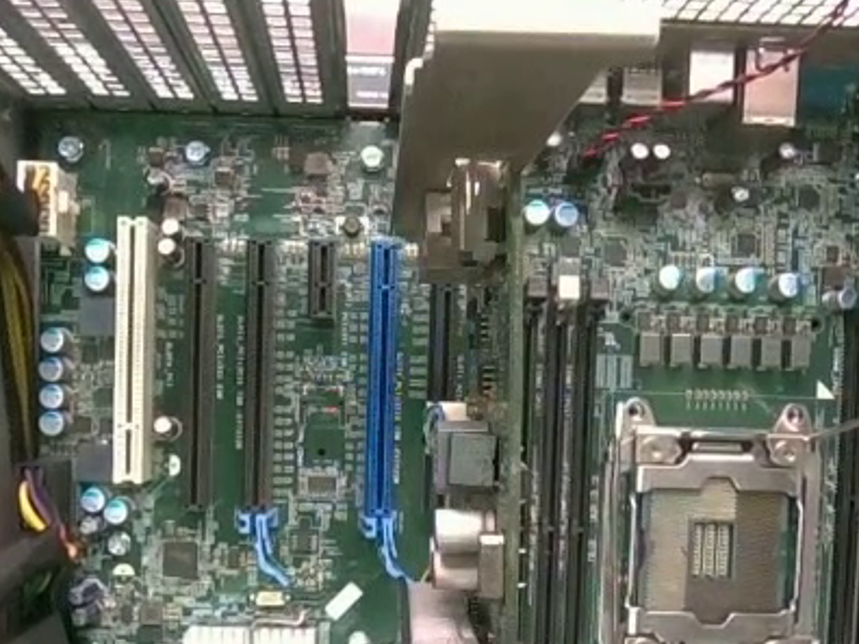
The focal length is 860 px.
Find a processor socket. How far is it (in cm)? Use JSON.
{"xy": [710, 510], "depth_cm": 29.3}
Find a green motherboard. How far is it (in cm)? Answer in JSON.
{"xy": [836, 200], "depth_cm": 29.3}
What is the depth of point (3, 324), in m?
0.270
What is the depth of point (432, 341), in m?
0.288
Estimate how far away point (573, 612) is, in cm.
29.2
